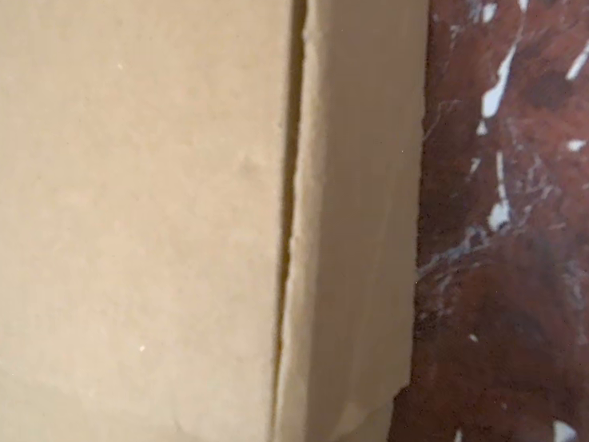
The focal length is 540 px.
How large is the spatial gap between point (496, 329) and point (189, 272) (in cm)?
6.5

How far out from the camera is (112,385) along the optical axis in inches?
4.05

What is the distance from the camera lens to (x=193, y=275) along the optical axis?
0.299 ft

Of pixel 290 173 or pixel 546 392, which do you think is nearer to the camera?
pixel 290 173

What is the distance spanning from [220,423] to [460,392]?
0.056 m

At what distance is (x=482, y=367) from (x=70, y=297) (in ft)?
0.283

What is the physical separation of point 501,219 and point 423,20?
43mm

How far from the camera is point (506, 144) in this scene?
11.4 cm

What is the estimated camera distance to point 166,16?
9.4cm

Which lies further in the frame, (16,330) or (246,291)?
(16,330)

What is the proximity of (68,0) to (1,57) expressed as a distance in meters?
0.025

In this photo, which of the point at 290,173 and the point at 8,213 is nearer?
the point at 290,173

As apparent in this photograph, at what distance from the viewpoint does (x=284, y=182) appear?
0.082 m

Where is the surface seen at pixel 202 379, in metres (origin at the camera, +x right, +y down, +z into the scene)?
(-0.016, 0.025, 0.091)

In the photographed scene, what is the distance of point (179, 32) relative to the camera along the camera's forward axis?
92 millimetres

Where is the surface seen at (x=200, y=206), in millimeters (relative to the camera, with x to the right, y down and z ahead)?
(-16, -2, 90)

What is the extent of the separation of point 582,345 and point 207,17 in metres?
0.090

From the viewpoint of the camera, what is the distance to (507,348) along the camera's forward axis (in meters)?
0.114

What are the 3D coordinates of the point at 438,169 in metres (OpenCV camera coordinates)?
(0.031, -0.011, 0.122)

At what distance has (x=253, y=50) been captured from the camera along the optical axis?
85 mm

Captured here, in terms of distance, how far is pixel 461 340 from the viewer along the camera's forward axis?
119 millimetres
